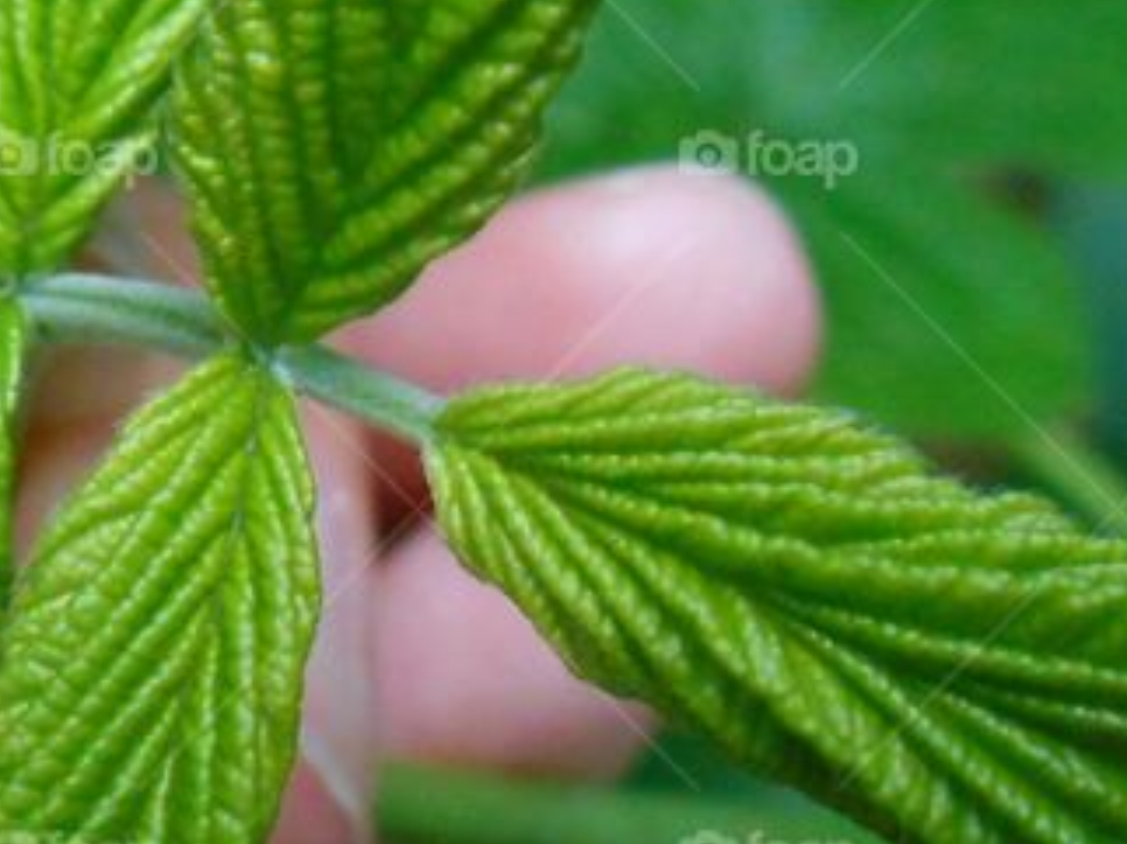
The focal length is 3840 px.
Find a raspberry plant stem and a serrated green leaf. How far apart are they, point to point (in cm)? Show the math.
Raspberry plant stem: pixel (218, 337), depth ≈ 11.6 cm
Serrated green leaf: pixel (999, 688), depth ≈ 10.6 cm
Difference in the image plane ≈ 2.3 cm
Depth difference = 11.6 − 10.6 = 1.0 cm
Straight-line distance = √(difference in the image plane² + depth difference²) = √(2.3² + 1.0²) = 2.5 cm
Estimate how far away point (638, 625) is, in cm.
10.8
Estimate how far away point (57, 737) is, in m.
0.110
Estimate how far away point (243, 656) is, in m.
0.111
